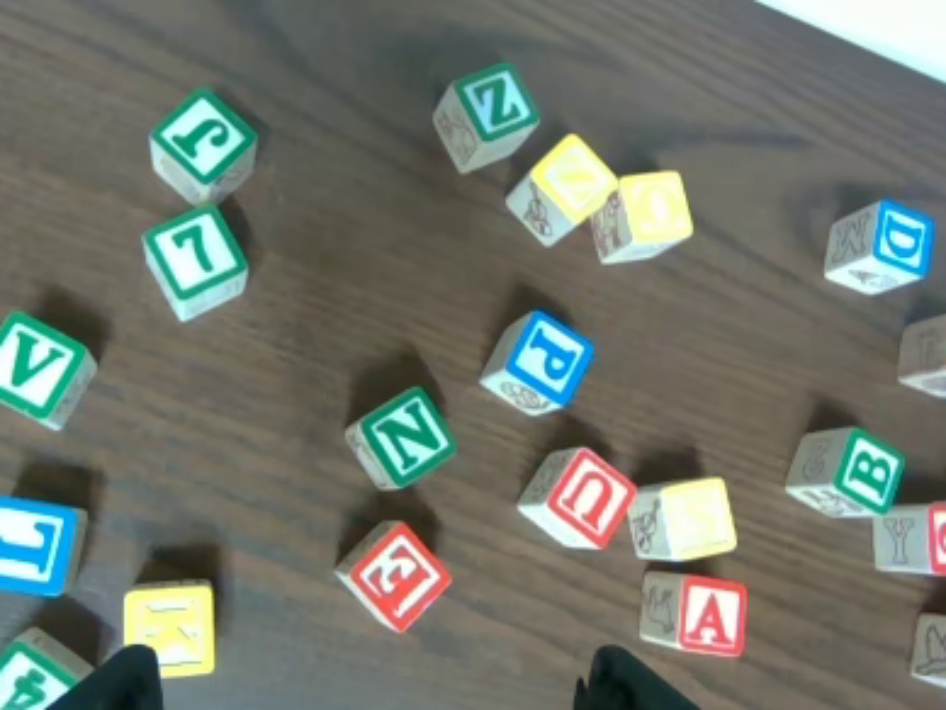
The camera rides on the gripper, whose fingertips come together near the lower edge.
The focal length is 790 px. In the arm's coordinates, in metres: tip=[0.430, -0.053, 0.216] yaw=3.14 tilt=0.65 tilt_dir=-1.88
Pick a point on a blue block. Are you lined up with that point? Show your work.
Blue block: pixel (32, 531)
Going straight down, the gripper lands at: (233, 589)
Error right in the image ≈ -0.070 m
Error up in the image ≈ 0.021 m
Image right, in the arm's axes = (cos(yaw), sin(yaw)) = (cos(3.14), sin(3.14)) = (-1.000, 0.002)
Image up, in the arm's axes = (-sin(yaw), cos(yaw)) = (-0.002, -1.000)
Move = error right × image right + error up × image up = -0.070 × (-1.000, 0.002) + 0.021 × (-0.002, -1.000) = (0.070, -0.021) m
New position = tip + move = (0.430, -0.053) + (0.070, -0.021) = (0.500, -0.074) m
Distance to move = √(0.070² + (-0.021)²) = 0.073 m
Lined up (within 0.02 m)? 0.073 ≥ 0.02, so no
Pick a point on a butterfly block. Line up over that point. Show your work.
Butterfly block: pixel (205, 137)
Going straight down, the gripper lands at: (233, 589)
Error right in the image ≈ -0.018 m
Error up in the image ≈ 0.169 m
Image right, in the arm's axes = (cos(yaw), sin(yaw)) = (cos(3.14), sin(3.14)) = (-1.000, 0.002)
Image up, in the arm's axes = (-sin(yaw), cos(yaw)) = (-0.002, -1.000)
Move = error right × image right + error up × image up = -0.018 × (-1.000, 0.002) + 0.169 × (-0.002, -1.000) = (0.018, -0.169) m
New position = tip + move = (0.430, -0.053) + (0.018, -0.169) = (0.448, -0.222) m
Distance to move = √(0.018² + (-0.169)²) = 0.170 m
Already lined up (within 0.02 m)? 0.170 ≥ 0.02, so no
